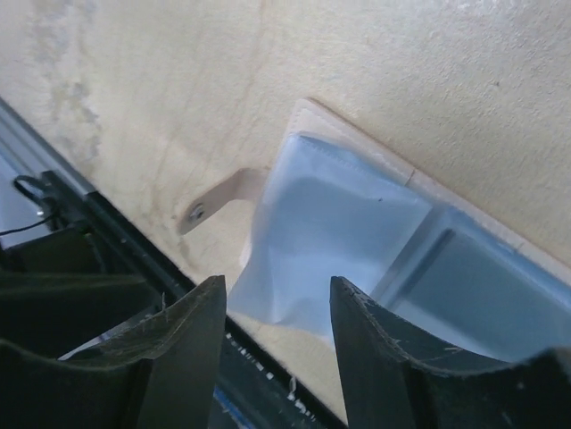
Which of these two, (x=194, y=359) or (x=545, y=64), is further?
(x=545, y=64)

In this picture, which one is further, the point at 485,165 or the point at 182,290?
the point at 182,290

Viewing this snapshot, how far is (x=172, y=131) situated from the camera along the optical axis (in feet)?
0.769

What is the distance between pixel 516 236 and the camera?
0.131 meters

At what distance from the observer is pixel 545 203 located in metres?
0.123

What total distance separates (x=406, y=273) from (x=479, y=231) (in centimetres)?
3.3

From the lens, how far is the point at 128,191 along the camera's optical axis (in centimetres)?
29.1

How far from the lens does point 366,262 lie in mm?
163

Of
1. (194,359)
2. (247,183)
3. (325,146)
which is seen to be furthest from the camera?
(247,183)

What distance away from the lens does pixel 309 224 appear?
169 millimetres

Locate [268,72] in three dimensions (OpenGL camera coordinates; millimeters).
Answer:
(-8, 64, -176)

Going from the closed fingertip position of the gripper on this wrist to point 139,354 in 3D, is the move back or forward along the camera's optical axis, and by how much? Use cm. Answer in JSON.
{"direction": "back", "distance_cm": 7.7}

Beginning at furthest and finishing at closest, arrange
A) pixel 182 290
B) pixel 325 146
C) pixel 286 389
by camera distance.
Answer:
pixel 182 290 → pixel 286 389 → pixel 325 146

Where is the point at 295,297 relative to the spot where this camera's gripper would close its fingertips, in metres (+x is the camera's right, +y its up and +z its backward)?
(0.008, -0.011, -0.038)

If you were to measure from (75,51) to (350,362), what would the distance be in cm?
29.2

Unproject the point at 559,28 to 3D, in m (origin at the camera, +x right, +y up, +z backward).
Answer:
(0.077, 0.052, -0.109)

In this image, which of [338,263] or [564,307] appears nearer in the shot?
[564,307]

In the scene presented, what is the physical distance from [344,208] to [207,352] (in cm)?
8.0

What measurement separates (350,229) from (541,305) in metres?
0.071

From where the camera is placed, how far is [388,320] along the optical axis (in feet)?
0.318

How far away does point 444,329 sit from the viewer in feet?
0.506

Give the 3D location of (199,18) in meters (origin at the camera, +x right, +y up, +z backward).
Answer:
(-0.043, 0.098, -0.193)

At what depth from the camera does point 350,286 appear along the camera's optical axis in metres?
0.129

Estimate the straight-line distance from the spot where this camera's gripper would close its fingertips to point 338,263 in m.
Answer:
0.034

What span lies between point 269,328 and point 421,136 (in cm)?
14.6

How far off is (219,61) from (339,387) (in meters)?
0.182

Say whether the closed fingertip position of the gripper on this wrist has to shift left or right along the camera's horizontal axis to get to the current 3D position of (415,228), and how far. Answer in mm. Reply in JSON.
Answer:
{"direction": "right", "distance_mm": 53}
